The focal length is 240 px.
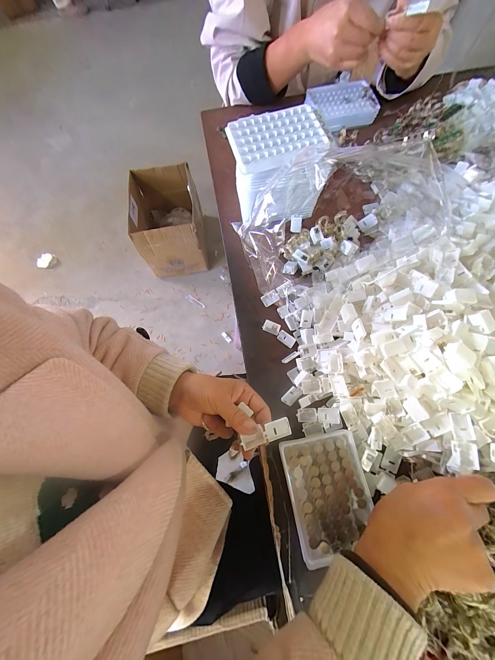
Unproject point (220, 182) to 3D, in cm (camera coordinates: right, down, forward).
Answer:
(-5.7, -30.6, 49.7)

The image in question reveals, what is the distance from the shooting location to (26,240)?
1.347 m

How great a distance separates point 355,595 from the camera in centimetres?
19.6

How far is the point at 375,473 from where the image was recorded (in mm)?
312

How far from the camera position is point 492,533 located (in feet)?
0.731

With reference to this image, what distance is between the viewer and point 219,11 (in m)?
0.472

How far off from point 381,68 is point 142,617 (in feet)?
2.941

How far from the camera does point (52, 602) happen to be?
0.413 feet

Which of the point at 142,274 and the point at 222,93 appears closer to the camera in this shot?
the point at 222,93

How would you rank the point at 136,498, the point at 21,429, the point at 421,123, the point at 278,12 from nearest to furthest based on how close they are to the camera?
the point at 21,429, the point at 136,498, the point at 421,123, the point at 278,12

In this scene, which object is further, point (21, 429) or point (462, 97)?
point (462, 97)

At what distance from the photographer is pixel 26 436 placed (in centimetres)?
15.7

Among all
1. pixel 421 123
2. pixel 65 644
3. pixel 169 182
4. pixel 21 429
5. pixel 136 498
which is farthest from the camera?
pixel 169 182

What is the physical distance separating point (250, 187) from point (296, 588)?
0.528 meters

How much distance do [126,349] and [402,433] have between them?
375 millimetres

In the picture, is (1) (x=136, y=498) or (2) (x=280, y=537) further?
(2) (x=280, y=537)

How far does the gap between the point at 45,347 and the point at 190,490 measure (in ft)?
0.916

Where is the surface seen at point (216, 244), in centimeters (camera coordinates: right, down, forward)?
(-15.7, -43.1, 121.4)

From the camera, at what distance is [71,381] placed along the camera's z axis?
0.214 metres

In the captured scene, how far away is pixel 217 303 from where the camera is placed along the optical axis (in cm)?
118.4

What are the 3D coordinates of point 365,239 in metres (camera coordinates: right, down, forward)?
(0.197, -0.150, 0.400)

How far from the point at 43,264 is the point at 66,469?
1531 millimetres

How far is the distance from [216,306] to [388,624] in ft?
3.571
